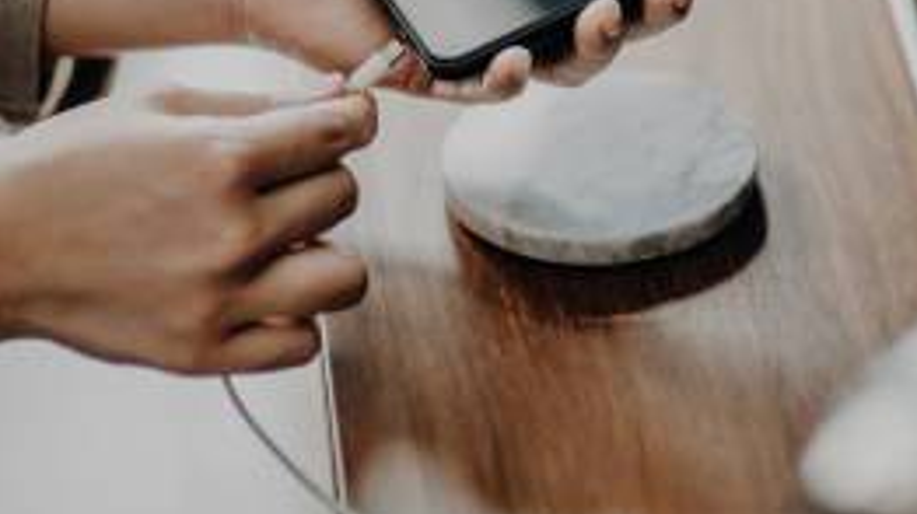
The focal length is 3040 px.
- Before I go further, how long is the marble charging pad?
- 9.1cm
